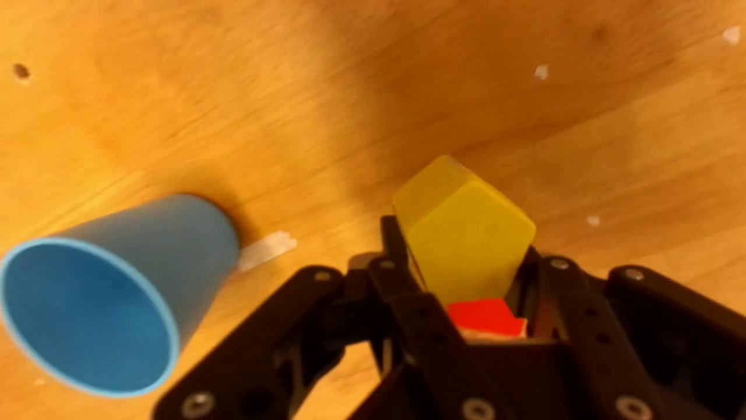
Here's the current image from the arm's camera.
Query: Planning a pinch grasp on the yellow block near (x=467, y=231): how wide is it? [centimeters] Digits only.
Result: 3.6
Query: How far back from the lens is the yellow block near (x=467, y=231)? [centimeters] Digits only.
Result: 13.4
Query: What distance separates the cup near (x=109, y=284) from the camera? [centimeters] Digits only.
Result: 22.6
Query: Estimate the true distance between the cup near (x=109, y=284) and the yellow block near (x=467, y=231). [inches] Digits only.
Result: 7.7
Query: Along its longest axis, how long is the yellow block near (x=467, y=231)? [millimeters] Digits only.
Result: 51
